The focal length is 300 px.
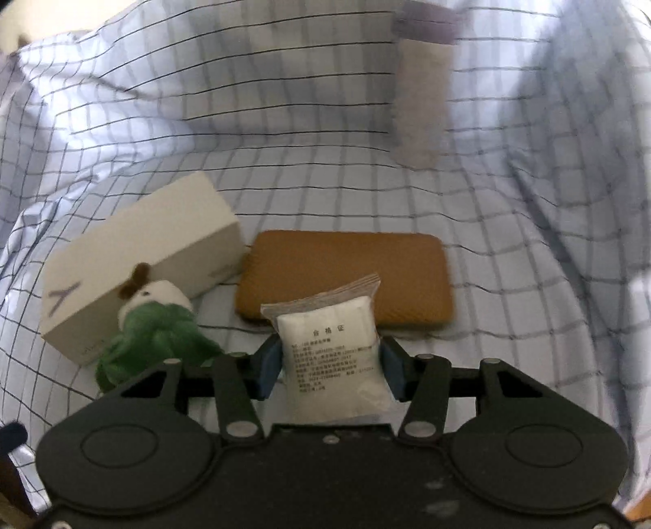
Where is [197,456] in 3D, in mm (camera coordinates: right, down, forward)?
(-25, 35, 44)

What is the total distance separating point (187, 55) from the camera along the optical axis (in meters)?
0.266

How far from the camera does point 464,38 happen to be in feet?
0.787

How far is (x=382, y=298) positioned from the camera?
0.205 m

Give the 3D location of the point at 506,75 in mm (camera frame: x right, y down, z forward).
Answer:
(211, -235, 266)

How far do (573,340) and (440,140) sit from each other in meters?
0.241

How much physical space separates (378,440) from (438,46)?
0.970ft

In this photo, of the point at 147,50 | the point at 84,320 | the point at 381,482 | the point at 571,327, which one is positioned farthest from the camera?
the point at 147,50

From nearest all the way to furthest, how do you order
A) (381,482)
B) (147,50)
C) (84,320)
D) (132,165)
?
(381,482) < (84,320) < (147,50) < (132,165)

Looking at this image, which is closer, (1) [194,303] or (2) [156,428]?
(2) [156,428]

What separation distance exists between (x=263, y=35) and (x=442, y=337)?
0.356 metres

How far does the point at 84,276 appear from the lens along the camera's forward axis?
0.579 feet

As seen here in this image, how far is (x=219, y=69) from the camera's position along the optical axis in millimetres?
289

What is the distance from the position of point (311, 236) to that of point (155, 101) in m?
0.286

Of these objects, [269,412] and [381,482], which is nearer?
[381,482]

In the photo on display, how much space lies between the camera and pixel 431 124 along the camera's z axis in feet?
0.913

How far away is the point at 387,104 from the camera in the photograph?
32.4cm

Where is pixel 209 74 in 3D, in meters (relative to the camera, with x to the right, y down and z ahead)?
(-0.150, -0.237, 0.291)

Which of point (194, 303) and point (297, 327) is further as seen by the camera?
point (194, 303)

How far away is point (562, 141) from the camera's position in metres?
0.238

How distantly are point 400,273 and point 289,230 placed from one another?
0.108m

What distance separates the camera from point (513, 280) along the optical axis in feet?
0.744

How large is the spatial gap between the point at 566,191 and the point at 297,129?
0.327m
